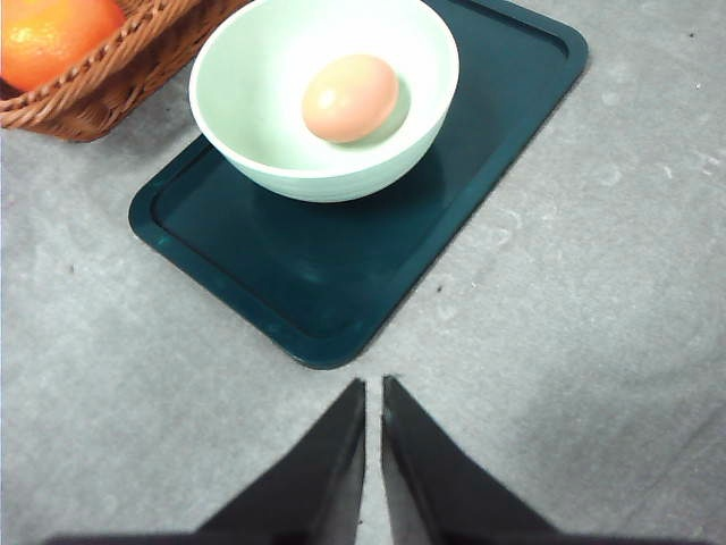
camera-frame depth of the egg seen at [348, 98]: 273 mm
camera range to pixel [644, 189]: 284 mm
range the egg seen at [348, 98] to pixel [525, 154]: 108 mm
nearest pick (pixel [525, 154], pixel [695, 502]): Pixel [695, 502]
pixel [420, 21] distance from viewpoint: 276 mm
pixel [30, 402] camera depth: 258 mm
